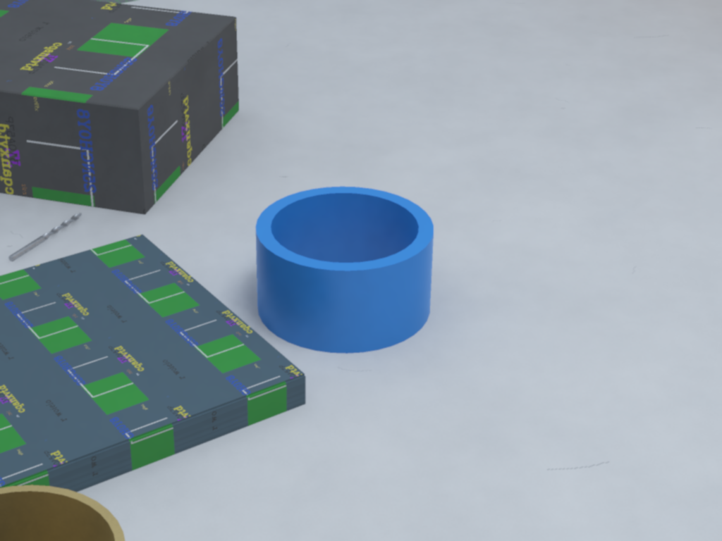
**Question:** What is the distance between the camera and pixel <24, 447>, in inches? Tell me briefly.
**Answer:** Pixel <24, 447> is at a depth of 23.7 inches.

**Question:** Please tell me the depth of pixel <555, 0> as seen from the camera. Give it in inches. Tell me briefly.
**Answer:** In camera coordinates, pixel <555, 0> has a depth of 46.1 inches.

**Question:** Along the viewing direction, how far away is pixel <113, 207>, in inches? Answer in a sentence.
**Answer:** The distance from the camera to pixel <113, 207> comes out to 32.6 inches.

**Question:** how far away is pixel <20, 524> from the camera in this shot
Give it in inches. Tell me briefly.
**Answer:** From the lens, pixel <20, 524> is about 17.8 inches away.

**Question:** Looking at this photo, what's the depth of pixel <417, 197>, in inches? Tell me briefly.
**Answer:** The image puts pixel <417, 197> at a depth of 33.5 inches.

